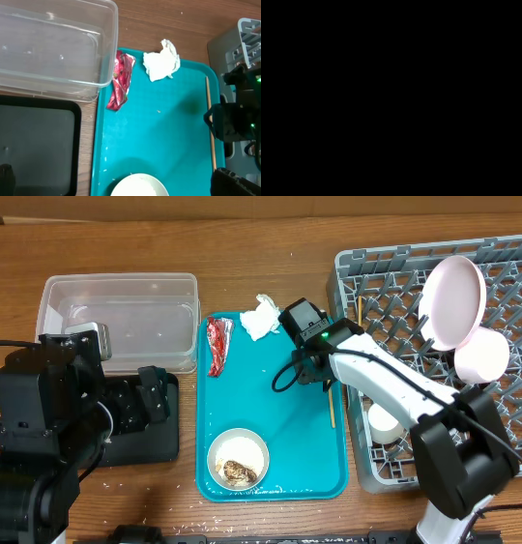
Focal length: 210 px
- fingertips to the black tray at pixel (0, 140) under 20 cm?
- No
